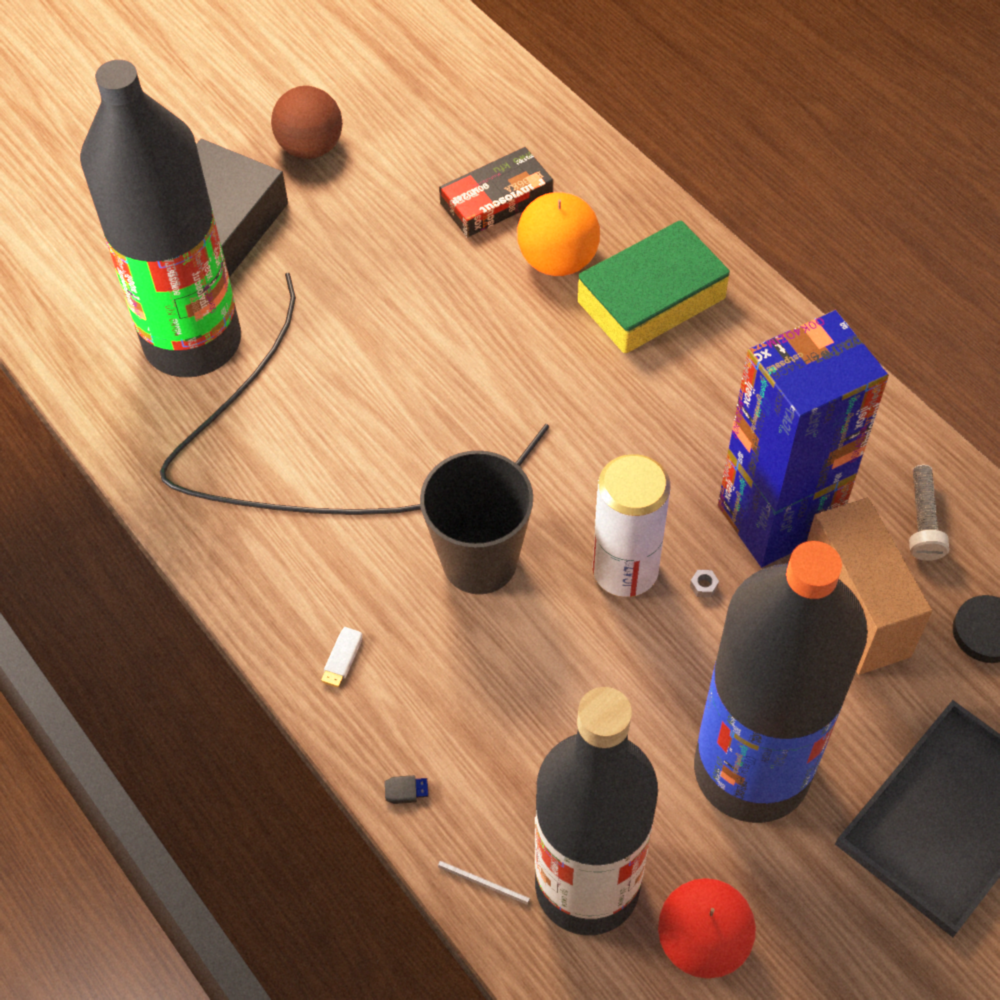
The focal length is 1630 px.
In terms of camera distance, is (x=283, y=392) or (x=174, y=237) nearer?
(x=174, y=237)

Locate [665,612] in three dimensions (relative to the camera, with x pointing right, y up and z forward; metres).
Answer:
(0.131, -0.089, 1.286)

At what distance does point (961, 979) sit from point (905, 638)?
24.8 centimetres

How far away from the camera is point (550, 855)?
1.05 metres

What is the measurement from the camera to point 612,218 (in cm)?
150.0

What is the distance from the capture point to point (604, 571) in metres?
1.27

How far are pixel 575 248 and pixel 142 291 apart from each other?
373mm

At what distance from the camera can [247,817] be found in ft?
6.73

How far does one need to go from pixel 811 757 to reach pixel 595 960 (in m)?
0.21

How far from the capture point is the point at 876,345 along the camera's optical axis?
2425mm

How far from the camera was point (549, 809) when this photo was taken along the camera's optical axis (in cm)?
99.8

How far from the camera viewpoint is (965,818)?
119.0cm

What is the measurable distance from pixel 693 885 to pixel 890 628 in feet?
0.80

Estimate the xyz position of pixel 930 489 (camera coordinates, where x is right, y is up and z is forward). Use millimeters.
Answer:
(349, 9, 1317)

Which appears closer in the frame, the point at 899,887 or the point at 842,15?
the point at 899,887

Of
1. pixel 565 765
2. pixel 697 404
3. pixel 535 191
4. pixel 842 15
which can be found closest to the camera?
pixel 565 765

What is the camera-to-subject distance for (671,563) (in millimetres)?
1309

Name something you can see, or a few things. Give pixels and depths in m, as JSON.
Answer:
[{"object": "tray", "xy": [936, 821], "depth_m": 1.189}]
